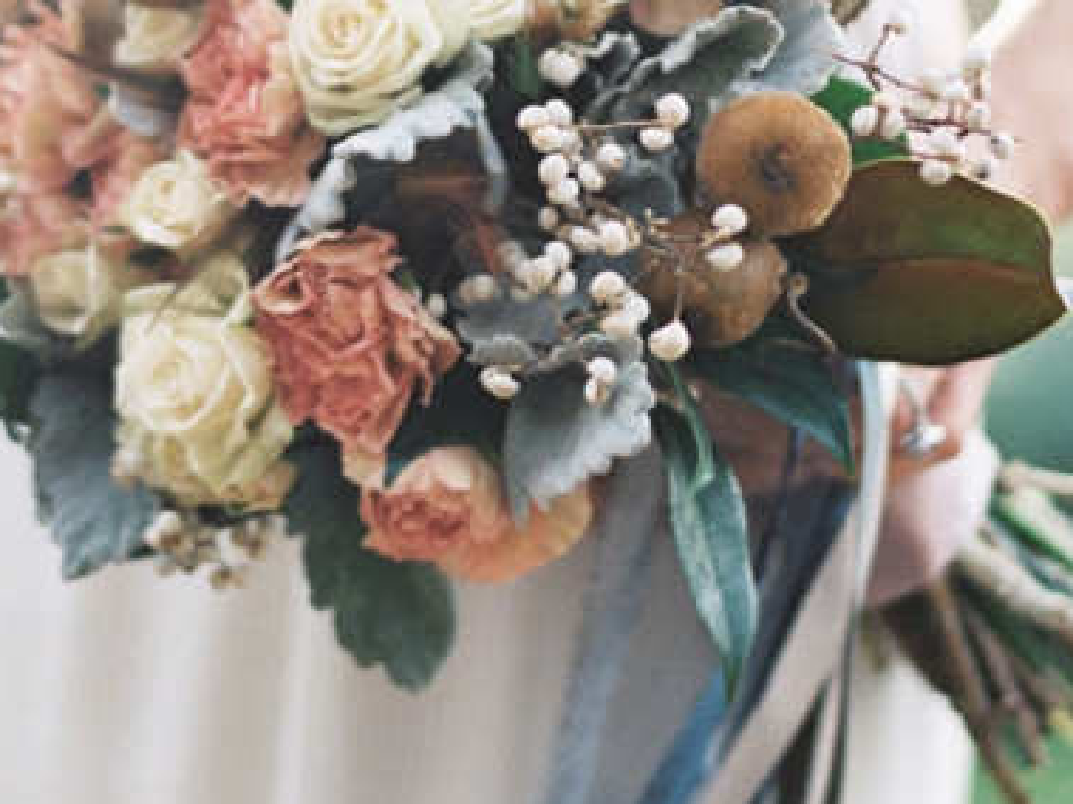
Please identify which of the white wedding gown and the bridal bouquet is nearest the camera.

the bridal bouquet

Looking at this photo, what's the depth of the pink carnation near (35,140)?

124 cm

